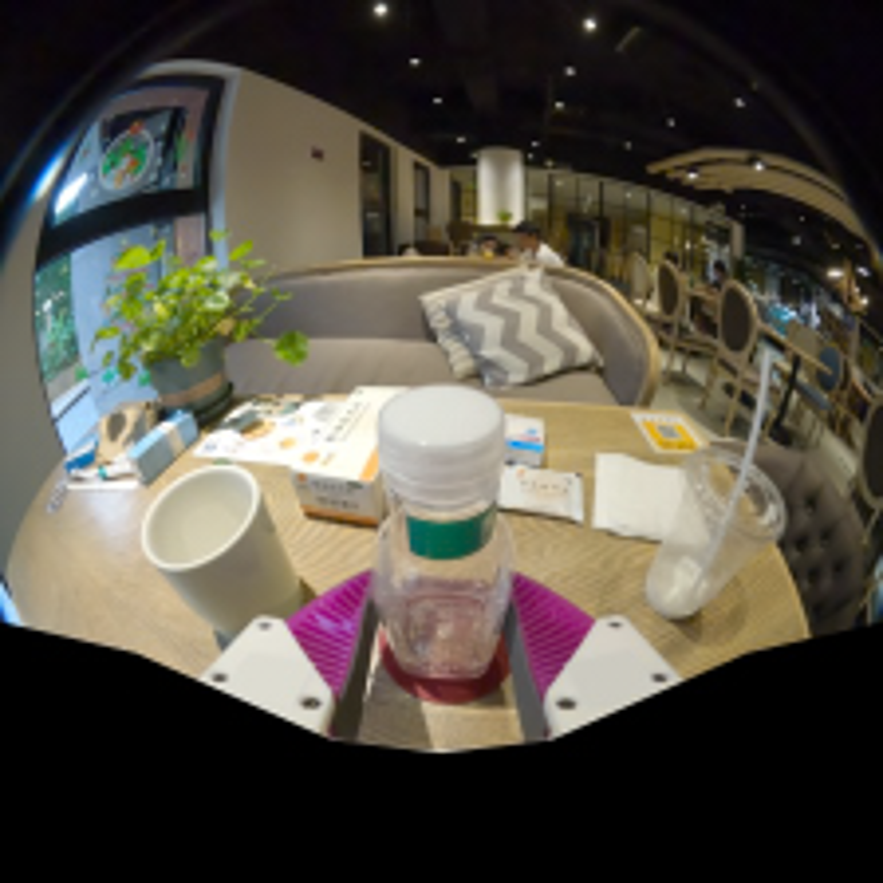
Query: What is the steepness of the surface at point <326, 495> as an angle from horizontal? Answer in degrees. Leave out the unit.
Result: 89
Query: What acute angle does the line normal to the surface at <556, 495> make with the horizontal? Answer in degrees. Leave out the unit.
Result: 89
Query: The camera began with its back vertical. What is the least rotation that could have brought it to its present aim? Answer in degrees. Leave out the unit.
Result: 34
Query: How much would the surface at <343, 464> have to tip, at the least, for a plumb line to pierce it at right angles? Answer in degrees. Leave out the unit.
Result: 3
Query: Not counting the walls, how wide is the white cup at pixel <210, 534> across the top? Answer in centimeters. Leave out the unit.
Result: 8
